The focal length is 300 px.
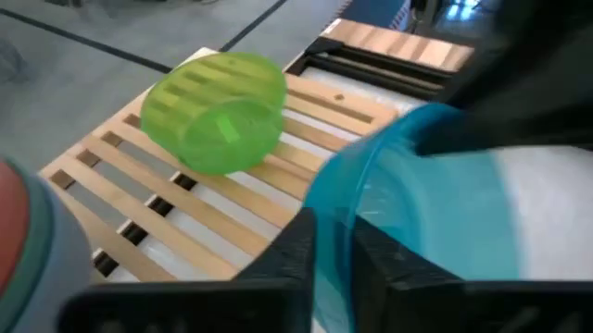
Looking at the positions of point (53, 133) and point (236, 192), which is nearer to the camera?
point (236, 192)

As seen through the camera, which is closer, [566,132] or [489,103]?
[566,132]

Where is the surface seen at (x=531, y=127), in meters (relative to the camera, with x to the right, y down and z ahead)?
(0.090, -0.017, 0.114)

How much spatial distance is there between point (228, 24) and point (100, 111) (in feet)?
3.427

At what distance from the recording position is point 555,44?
0.372 ft

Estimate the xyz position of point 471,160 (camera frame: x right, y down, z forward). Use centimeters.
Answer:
(8.3, -0.5, 14.4)

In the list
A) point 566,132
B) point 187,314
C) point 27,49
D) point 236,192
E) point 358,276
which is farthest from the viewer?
point 27,49

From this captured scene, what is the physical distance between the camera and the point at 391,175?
145mm

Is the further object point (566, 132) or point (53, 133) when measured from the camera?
point (53, 133)

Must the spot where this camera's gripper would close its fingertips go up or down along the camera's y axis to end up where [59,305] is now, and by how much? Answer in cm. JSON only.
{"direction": "down", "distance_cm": 4.8}

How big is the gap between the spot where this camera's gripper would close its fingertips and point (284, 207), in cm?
12.7

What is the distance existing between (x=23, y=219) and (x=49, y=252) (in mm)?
20

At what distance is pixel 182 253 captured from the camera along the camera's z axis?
8.53 inches

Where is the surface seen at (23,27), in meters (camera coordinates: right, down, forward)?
(-2.171, -1.127, 2.346)

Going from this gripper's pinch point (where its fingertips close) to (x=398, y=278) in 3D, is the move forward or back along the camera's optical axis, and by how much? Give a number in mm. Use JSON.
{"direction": "back", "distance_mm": 50}

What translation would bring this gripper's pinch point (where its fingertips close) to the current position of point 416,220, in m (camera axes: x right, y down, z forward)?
(0.049, 0.007, 0.041)

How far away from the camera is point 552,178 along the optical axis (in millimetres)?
422

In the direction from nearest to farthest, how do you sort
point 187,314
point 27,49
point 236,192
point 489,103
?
point 187,314 → point 489,103 → point 236,192 → point 27,49

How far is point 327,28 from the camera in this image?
2.335 feet

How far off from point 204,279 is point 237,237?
1.49 inches

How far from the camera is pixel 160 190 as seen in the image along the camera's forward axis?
25.4 centimetres

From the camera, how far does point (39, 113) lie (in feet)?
5.598

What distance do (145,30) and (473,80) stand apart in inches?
101.13

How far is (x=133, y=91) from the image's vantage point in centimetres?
174.6

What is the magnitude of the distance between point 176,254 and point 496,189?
209mm

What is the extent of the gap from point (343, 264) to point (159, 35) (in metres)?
2.468

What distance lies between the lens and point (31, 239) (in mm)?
133
